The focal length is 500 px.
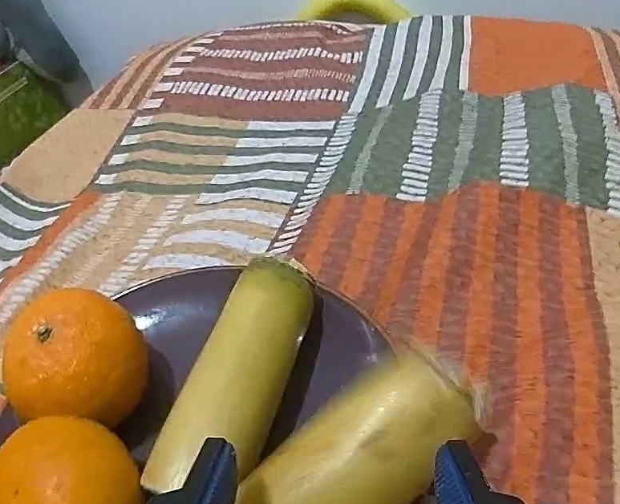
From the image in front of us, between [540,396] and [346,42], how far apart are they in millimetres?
420

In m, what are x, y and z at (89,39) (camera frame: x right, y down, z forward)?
(-0.693, -0.697, 1.371)

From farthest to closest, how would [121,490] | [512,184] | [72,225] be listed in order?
1. [72,225]
2. [512,184]
3. [121,490]

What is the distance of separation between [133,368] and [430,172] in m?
0.213

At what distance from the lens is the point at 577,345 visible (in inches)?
7.43

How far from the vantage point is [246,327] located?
0.190m

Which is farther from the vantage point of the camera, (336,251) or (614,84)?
(614,84)

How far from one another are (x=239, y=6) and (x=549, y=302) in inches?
49.45

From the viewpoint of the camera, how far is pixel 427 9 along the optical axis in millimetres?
1097

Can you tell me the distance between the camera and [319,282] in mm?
231

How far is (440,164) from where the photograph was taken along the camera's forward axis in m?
0.310

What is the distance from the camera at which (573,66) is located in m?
0.346

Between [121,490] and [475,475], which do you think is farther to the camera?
[121,490]

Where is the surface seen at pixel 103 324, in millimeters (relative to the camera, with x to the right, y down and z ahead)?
(-83, 27, 185)

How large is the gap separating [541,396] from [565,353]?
26mm

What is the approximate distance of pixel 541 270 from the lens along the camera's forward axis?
23.4 cm

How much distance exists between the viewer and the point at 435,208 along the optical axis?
0.279 m

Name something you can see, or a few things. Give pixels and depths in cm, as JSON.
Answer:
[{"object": "outer banana", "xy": [346, 468], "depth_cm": 12.9}]
